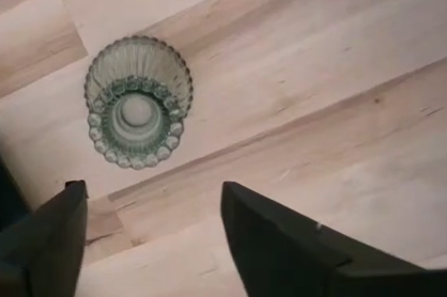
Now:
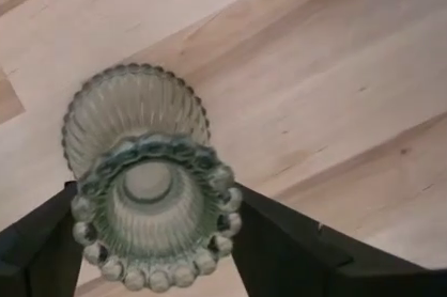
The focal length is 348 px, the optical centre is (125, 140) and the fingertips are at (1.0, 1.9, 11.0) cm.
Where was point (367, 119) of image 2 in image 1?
[350, 73]
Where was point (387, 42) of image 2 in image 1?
[374, 11]
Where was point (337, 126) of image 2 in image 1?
[325, 78]
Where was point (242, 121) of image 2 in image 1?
[250, 70]
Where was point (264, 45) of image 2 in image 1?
[272, 12]
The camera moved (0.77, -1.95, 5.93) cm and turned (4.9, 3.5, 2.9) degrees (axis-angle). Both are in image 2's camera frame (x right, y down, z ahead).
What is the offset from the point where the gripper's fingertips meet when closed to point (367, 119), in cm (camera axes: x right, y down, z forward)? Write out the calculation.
In image 1: (350, 73)
Lens distortion: small
Corrected for the turn = (350, 73) rotated by (-4.9, -3.5, -2.9) degrees = (315, 95)
Disparity in x = 315 - 367 = -52 px
Pixels from centre = 315 - 125 = 190 px
Depth = (focal length * move right - pixels from centre * move ahead) / disparity = (348 * 0.77 - 190 * 5.93) / (-52) = (267.96 - 1126.7) / (-52) = -858.74 / (-52) = 16.5 cm
Right of the camera ~ 11.6 cm
Down from the camera ~ -1.0 cm
From the fingertips = (right, down, depth) - fingertips = (11.6, -1.0, 16.5) - (1.0, 1.9, 11.0) = (10.6, -2.9, 5.5) cm
Between the fingers? no
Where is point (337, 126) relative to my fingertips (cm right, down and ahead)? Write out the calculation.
In image 1: (325, 78)
Lens distortion: small
Corrected for the turn = (325, 78) rotated by (-4.9, -3.5, -2.9) degrees = (293, 101)
Disparity in x = 293 - 337 = -44 px
Pixels from centre = 293 - 125 = 168 px
Depth = (focal length * move right - pixels from centre * move ahead) / disparity = (348 * 0.77 - 168 * 5.93) / (-44) = (267.96 - 996.24) / (-44) = -728.28 / (-44) = 16.6 cm
Right of the camera ~ 10.3 cm
Down from the camera ~ -0.7 cm
From the fingertips = (right, down, depth) - fingertips = (10.3, -0.7, 16.6) - (1.0, 1.9, 11.0) = (9.3, -2.6, 5.6) cm
Between the fingers? no
